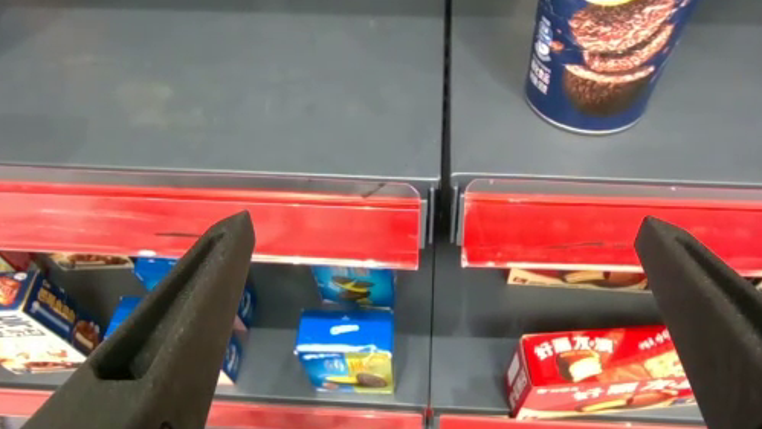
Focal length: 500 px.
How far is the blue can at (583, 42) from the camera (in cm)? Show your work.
Real size: about 6.2 cm
Edges: (535, 35), (668, 55)
Size in pixels = sqrt((668 - 535)^2 + (55 - 35)^2) = 134 px
Depth = focal length * real size / size in pixels = 500 * 6.2 / 134 = 23.1 cm
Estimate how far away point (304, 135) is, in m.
0.271
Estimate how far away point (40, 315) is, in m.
0.530
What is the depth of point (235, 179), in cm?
25.7
